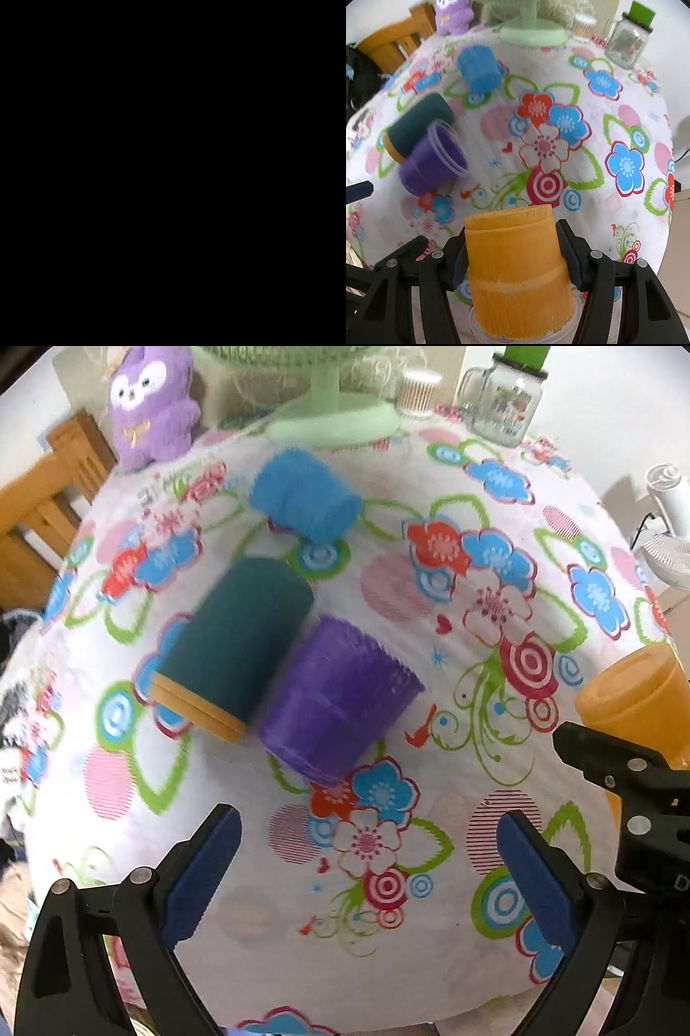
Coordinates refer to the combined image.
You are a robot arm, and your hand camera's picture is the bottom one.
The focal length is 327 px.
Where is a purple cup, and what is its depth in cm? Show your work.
Location: (334, 697)
Endpoints: (279, 758), (377, 643)
Apparent size = √((377 - 279)² + (758 - 643)²) = 151 px
Real size ≈ 7.1 cm
Distance = focal length × real size / apparent size = 327 × 7.1 / 151 = 15.4 cm
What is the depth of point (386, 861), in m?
0.19
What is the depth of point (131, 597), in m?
0.23
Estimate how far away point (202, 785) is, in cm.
19.5
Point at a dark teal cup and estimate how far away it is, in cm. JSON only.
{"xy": [235, 644], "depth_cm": 16.4}
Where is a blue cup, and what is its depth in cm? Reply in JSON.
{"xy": [304, 498], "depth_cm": 19.6}
